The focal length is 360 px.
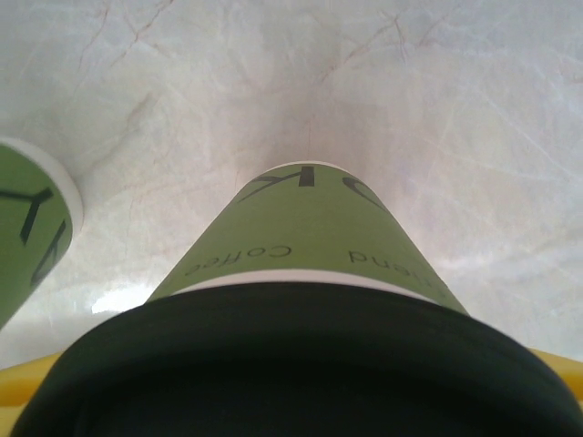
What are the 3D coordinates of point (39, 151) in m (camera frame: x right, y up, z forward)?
(-0.108, 0.030, 0.154)

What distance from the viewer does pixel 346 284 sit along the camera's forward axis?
0.056 metres

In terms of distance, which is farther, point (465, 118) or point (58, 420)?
point (465, 118)

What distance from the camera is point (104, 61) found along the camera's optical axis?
0.141m

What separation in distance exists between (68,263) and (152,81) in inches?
4.19

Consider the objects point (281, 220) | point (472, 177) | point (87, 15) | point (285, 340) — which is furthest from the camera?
point (472, 177)

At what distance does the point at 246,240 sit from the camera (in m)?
0.075

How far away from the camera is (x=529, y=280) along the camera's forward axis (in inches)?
7.14

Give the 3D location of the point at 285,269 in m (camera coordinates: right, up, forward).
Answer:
(0.000, -0.008, 0.060)

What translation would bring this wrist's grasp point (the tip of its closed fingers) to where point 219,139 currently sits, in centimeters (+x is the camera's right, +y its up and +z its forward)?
(-3.0, 7.0, 6.1)

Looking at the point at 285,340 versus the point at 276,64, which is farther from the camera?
the point at 276,64

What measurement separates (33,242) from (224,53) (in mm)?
102

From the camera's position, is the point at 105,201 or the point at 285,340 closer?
the point at 285,340

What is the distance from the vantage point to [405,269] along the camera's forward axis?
2.73 inches

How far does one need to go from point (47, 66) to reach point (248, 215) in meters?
0.117

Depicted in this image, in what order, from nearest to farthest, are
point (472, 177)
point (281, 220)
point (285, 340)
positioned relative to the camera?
1. point (285, 340)
2. point (281, 220)
3. point (472, 177)

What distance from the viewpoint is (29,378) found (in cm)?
7.1

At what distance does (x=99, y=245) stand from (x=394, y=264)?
6.27 inches

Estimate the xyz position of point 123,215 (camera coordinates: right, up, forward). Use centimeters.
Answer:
(-7.9, 0.2, 17.1)

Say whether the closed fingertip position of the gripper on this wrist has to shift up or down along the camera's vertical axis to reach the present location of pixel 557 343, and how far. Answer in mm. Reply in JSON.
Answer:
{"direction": "down", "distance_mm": 35}

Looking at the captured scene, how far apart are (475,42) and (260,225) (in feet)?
0.383

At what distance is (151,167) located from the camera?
0.527 feet

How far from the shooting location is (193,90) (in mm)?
146

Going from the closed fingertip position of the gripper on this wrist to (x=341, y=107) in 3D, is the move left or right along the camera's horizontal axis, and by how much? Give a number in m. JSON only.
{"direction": "right", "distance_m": 0.021}

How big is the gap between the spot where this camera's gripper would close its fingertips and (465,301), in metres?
0.133

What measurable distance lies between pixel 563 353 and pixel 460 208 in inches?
4.67

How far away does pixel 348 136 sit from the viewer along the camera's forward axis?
152 mm
